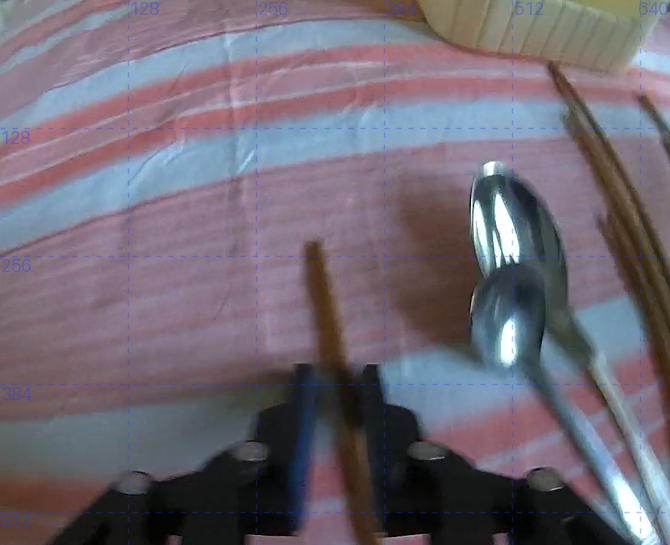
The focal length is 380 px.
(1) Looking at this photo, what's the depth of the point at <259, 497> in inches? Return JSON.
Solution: {"value_in": 2.8}
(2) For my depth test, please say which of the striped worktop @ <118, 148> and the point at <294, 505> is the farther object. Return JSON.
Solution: {"value": "striped worktop @ <118, 148>"}
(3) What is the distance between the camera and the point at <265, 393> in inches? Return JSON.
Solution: {"value_in": 4.8}
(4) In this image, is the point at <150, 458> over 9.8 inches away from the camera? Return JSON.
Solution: {"value": false}
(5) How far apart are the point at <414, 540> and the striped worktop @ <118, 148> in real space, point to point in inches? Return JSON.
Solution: {"value_in": 8.2}
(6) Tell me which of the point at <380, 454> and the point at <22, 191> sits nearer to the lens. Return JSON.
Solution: {"value": "point at <380, 454>"}
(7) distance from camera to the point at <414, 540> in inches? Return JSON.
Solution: {"value_in": 4.1}
